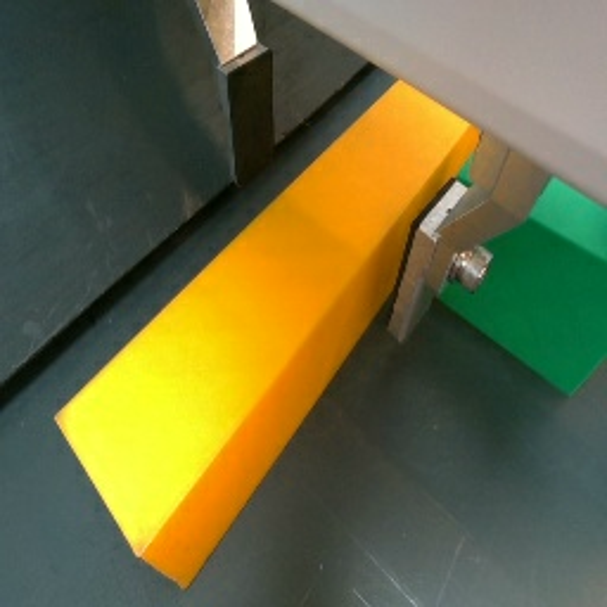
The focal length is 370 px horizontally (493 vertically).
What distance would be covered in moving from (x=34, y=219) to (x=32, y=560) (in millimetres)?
87

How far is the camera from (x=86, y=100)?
146 mm

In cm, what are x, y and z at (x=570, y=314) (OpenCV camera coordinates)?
(8.9, 0.2, 11.9)

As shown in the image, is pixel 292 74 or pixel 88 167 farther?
pixel 292 74

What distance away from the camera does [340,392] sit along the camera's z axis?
5.38 inches

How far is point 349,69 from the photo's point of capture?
0.228 m

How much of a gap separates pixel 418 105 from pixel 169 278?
122 mm

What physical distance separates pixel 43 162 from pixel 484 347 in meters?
0.176

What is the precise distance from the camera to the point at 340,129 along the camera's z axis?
0.217 meters

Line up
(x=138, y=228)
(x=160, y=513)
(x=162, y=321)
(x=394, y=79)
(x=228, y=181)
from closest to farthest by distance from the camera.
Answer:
(x=160, y=513), (x=162, y=321), (x=138, y=228), (x=228, y=181), (x=394, y=79)

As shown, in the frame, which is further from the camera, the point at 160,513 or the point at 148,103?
the point at 148,103

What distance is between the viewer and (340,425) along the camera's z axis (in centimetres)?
13.1

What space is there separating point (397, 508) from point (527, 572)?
0.038 metres

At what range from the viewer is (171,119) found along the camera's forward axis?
165 millimetres

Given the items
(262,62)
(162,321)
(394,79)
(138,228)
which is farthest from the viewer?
(394,79)

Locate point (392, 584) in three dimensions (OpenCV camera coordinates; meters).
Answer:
(0.028, 0.061, 0.107)

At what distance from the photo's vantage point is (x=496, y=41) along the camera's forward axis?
0.052 metres

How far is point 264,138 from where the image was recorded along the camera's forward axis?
153 mm

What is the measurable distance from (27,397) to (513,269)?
0.585 ft

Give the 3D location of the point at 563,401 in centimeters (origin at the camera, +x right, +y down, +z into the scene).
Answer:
(9.7, 2.6, 13.3)

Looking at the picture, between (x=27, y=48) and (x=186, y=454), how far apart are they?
0.131m

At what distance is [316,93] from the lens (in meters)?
0.212

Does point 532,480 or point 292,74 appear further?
point 292,74
